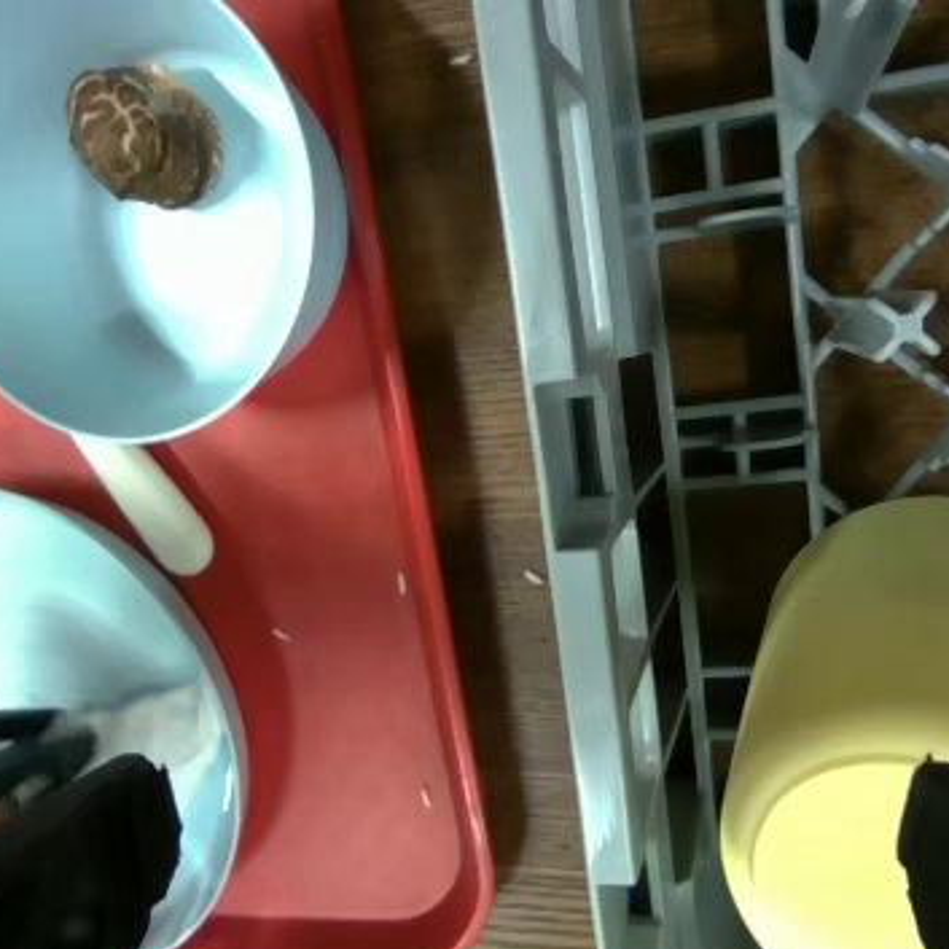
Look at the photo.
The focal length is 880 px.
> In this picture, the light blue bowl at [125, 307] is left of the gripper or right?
Easy: left.
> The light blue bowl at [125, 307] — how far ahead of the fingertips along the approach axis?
It's 19.2 cm.
